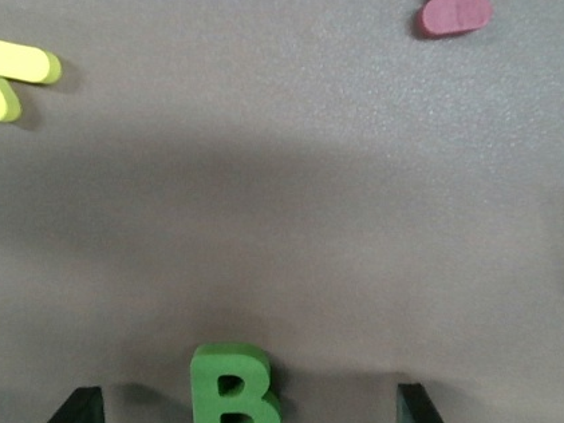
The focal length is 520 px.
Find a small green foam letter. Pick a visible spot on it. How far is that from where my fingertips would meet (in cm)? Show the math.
Where the fingertips would meet: pixel (251, 397), depth ≈ 16.4 cm
Small green foam letter: pixel (236, 407), depth ≈ 14.4 cm
Ahead = object depth − fingertip depth = 14.4 − 16.4 = -2.0 cm
Right of the fingertips ≈ -0.3 cm
Down from the fingertips ≈ -0.4 cm
Distance = √(ahead² + right² + down²) = √((-2.0)² + (-0.3)² + (-0.4)²) = 2.1 cm
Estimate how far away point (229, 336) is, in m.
0.149
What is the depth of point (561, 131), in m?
0.139
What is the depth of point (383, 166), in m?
0.141
